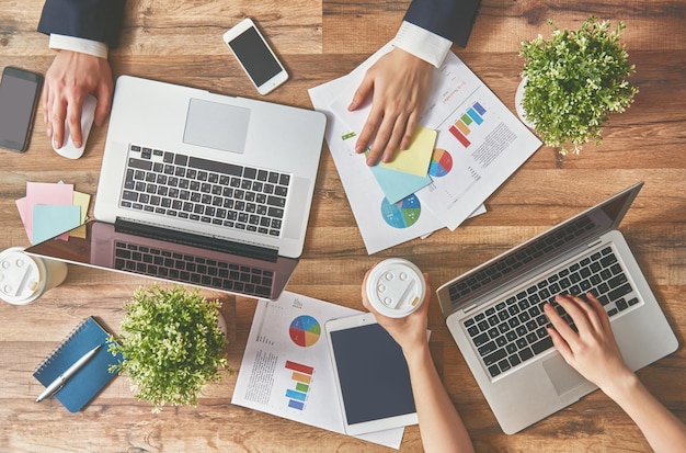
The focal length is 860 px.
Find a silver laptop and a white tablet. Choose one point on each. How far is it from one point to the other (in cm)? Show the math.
Silver laptop: at (201, 190), depth ≈ 141.8 cm
White tablet: at (369, 375), depth ≈ 143.2 cm
Difference across the image ≈ 41.3 cm
Depth difference = 143.2 − 141.8 = 1.4 cm
Distance = √(difference across the image² + depth difference²) = √(41.3² + 1.4²) = 41.3 cm
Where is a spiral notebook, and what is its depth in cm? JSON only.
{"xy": [84, 374], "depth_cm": 145.1}
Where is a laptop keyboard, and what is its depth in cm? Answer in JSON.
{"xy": [528, 318], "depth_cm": 140.0}
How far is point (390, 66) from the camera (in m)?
1.408
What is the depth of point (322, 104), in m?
1.437
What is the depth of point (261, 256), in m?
1.409
